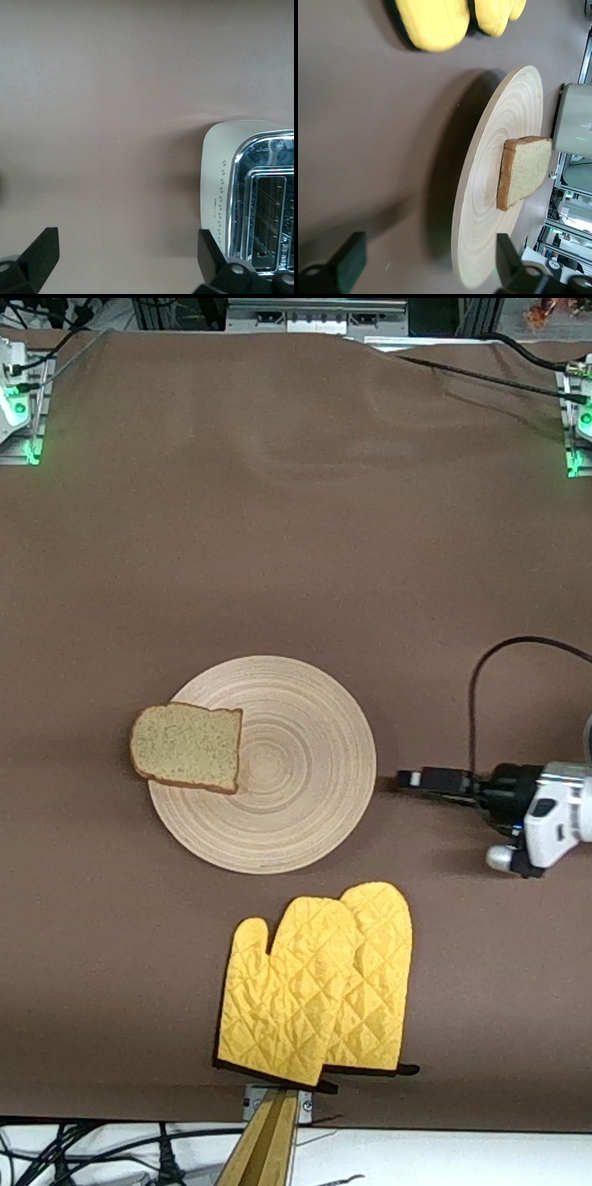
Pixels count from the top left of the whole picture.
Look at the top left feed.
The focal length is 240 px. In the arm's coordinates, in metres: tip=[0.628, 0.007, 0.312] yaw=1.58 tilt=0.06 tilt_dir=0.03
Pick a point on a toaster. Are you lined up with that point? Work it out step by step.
Toaster: pixel (272, 196)
Spot straight below the gripper: (138, 150)
Offset right in the image ≈ 0.187 m
Offset up in the image ≈ -0.037 m
Image right, in the arm's axes = (cos(yaw), sin(yaw)) = (cos(1.58), sin(1.58)) = (-0.009, 1.000)
Image up, in the arm's axes = (-sin(yaw), cos(yaw)) = (-1.000, -0.009)
Move = offset right × image right + offset up × image up = 0.187 × (-0.009, 1.000) + (-0.037) × (-1.000, -0.009) = (0.035, 0.187) m
New position = tip + move = (0.628, 0.007) + (0.035, 0.187) = (0.663, 0.194) m
Length of the move = √(0.035² + 0.187²) = 0.190 m
Lined up (within 0.02 m)? 0.190 ≥ 0.02, so no
